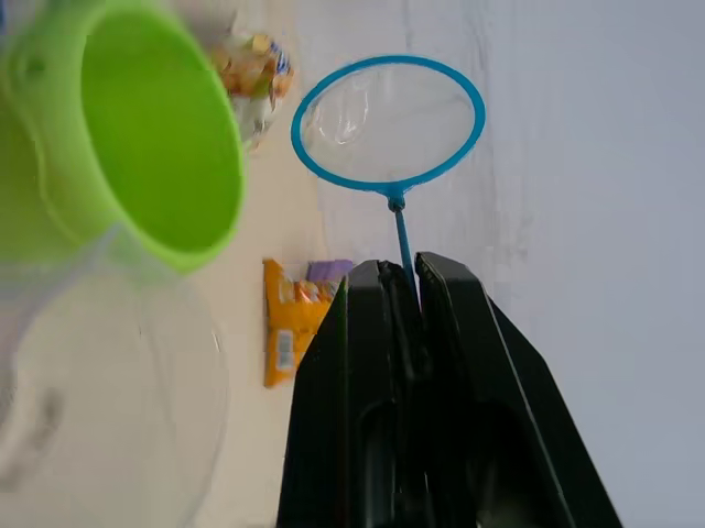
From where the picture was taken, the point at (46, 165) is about 13.8 cm away.
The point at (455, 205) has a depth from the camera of 61.2 cm.
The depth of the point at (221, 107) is 21.1 cm.
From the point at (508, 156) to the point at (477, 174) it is 4.6 cm.
